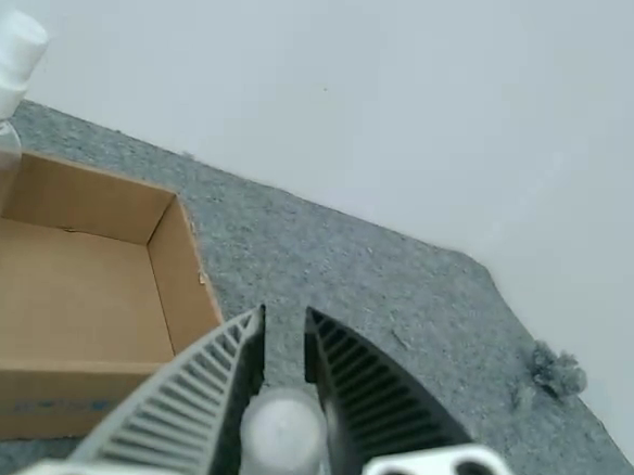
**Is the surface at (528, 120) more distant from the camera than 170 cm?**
No

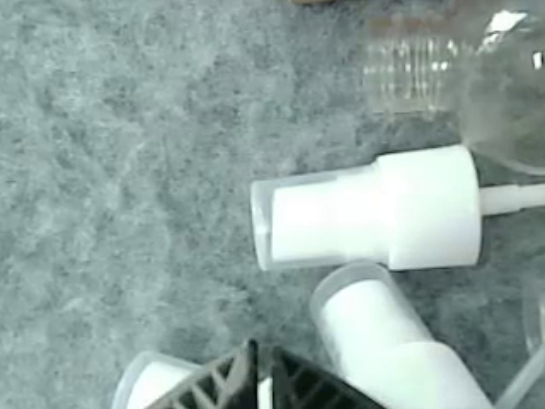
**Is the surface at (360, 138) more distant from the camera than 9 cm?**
Yes

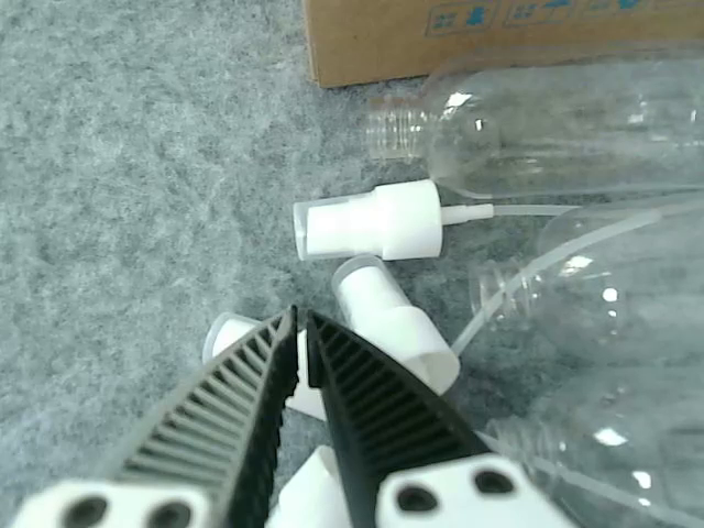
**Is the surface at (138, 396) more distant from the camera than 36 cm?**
No

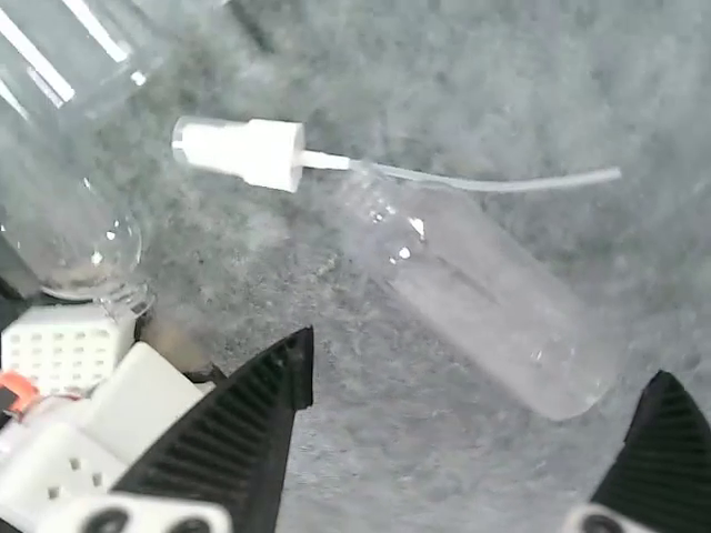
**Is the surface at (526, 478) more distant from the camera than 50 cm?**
No

